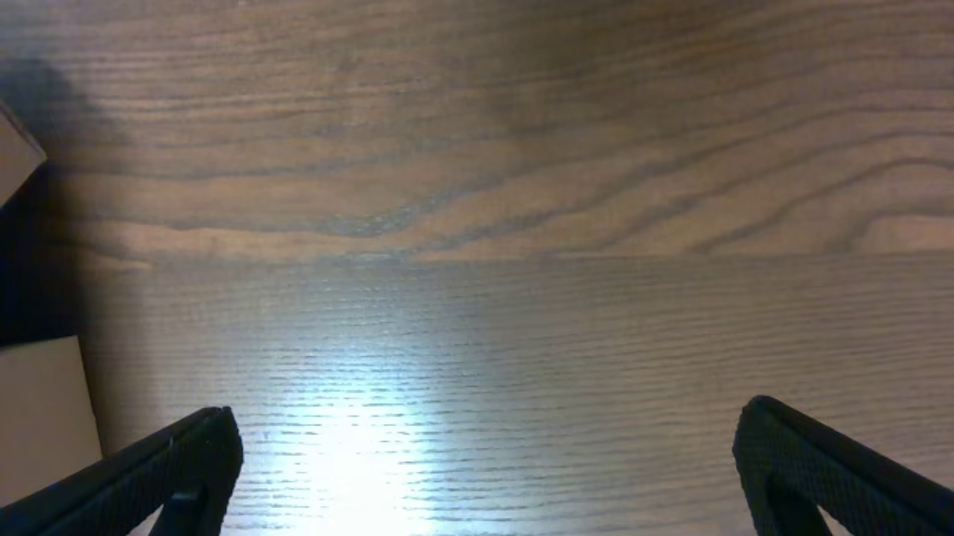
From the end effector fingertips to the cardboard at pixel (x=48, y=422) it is 254 mm.
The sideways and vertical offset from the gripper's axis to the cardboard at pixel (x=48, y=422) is 208 mm left and 96 mm down.
